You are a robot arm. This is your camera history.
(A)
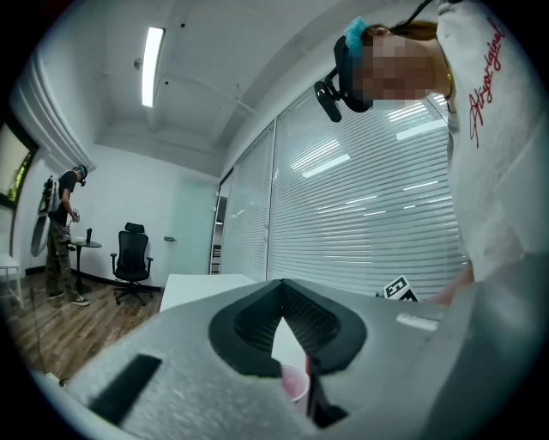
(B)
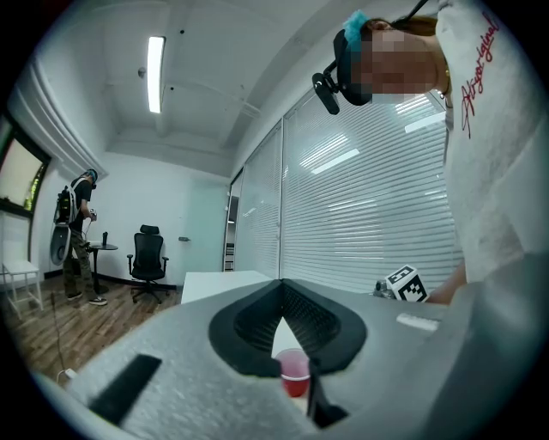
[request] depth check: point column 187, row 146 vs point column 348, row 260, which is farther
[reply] Point column 187, row 146
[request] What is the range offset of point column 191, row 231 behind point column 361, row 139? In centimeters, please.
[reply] 174 cm
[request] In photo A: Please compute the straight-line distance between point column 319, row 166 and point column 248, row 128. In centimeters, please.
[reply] 196 cm
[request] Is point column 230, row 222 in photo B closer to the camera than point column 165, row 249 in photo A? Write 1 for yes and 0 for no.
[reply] 0
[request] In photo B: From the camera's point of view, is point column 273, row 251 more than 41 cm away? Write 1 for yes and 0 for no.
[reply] 1
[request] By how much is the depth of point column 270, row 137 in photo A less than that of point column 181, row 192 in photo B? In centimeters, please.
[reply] 100 cm
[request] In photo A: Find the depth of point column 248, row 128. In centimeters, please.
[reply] 199 cm
